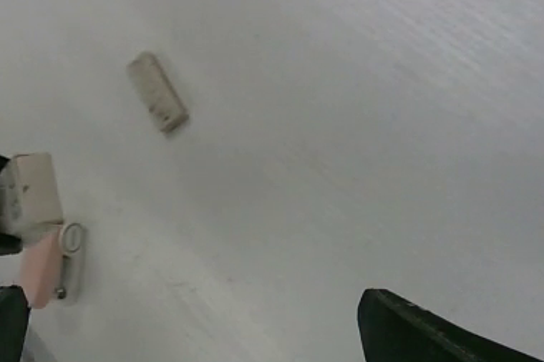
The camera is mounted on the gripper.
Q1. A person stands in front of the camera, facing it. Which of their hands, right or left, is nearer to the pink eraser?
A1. right

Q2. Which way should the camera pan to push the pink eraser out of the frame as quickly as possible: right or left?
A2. right

